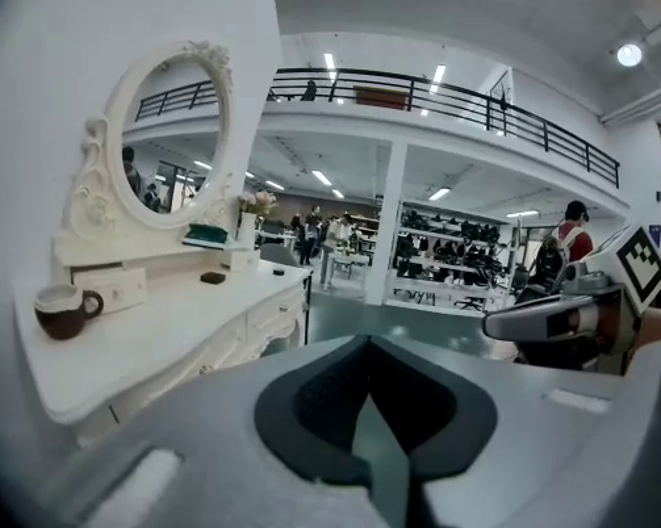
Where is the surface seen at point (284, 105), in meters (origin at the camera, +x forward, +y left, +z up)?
(2.580, 0.818, 2.456)

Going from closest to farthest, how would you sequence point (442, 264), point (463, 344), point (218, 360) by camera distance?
1. point (218, 360)
2. point (463, 344)
3. point (442, 264)

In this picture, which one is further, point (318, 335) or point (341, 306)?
point (341, 306)

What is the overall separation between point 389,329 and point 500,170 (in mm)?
2980

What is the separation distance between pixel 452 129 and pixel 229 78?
284.0 cm

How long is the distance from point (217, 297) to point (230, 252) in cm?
29.6

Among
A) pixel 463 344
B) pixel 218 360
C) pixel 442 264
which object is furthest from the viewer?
pixel 442 264

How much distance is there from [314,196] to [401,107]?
358.0 centimetres

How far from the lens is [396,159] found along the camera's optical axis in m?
2.406

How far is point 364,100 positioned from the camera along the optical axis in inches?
97.65

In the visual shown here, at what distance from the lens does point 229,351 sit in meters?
0.500

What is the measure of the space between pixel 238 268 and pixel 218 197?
13.34 inches

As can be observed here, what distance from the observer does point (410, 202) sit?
2.584 m

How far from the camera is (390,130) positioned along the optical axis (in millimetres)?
2330

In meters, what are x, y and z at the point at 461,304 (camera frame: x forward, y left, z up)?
(3.339, -2.507, -0.846)

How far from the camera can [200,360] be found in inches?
14.87

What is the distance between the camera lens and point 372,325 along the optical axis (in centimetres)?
225.8

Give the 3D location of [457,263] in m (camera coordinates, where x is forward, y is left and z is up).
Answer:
(2.724, -1.981, -0.028)

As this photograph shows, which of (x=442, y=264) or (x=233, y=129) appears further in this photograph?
(x=442, y=264)

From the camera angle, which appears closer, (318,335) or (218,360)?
(218,360)

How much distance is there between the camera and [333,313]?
97.95 inches

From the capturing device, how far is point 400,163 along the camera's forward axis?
7.888 feet

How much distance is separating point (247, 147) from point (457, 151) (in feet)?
8.976
